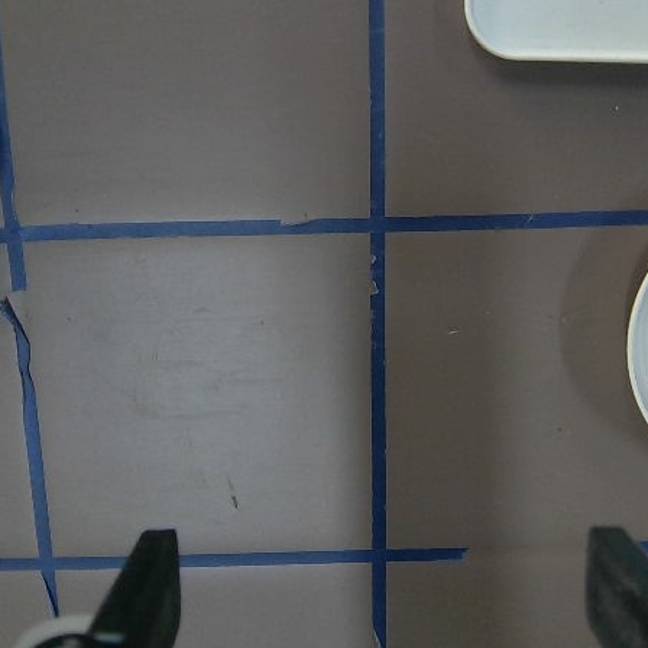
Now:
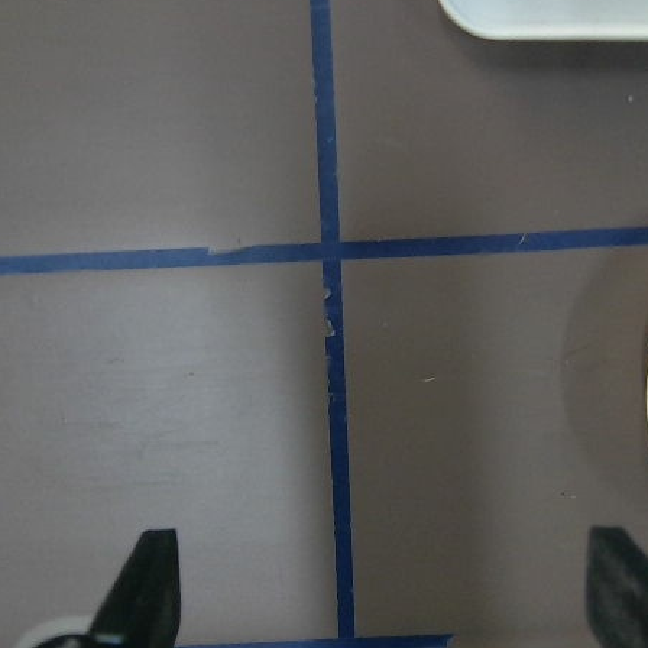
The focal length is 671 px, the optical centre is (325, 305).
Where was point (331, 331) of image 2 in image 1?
[376, 290]
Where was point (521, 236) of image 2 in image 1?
[529, 216]
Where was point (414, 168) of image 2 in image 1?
[445, 160]
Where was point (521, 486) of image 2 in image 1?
[526, 422]
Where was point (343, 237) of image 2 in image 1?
[387, 214]
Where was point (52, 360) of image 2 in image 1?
[151, 309]
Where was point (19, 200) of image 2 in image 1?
[132, 178]
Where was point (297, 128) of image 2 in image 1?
[354, 126]
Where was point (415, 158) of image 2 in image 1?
[447, 152]
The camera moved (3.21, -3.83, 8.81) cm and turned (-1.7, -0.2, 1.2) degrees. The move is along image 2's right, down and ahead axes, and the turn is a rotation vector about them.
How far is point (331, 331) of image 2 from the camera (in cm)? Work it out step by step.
In image 1: (376, 290)
Lens distortion: small
Corrected for the turn = (376, 290) rotated by (1.7, 0.2, -1.2) degrees = (378, 269)
Parallax in y = 269 - 331 = -62 px
Pixels from centre = 269 - 305 = -36 px
Depth = (focal length × move down - pixels from centre × move ahead) / parallax = (671 × (-3.83) - (-36) × 8.81) / (-62) = (-2569.93 - (-317.16)) / (-62) = -2252.77 / (-62) = 36.3 cm
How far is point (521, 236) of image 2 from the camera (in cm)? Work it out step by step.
In image 1: (529, 216)
Lens distortion: small
Corrected for the turn = (529, 216) rotated by (1.7, 0.2, -1.2) degrees = (530, 191)
Parallax in y = 191 - 236 = -45 px
Pixels from centre = 191 - 305 = -114 px
Depth = (focal length × move down - pixels from centre × move ahead) / parallax = (671 × (-3.83) - (-114) × 8.81) / (-45) = (-2569.93 - (-1004.34)) / (-45) = -1565.59 / (-45) = 34.8 cm
